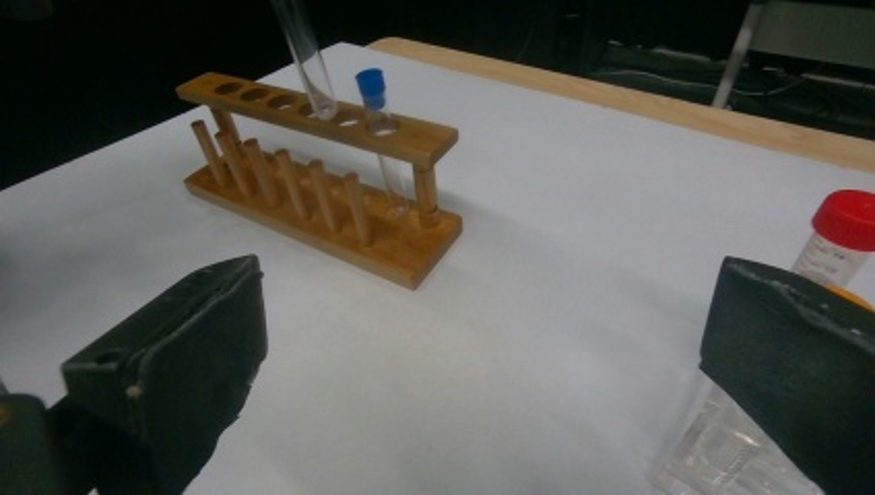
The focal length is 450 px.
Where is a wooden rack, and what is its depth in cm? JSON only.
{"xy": [329, 211], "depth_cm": 30.8}
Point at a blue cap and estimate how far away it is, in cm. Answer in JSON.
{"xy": [368, 77], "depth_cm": 26.1}
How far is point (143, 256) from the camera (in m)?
0.341
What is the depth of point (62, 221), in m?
0.380
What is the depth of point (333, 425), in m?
0.235
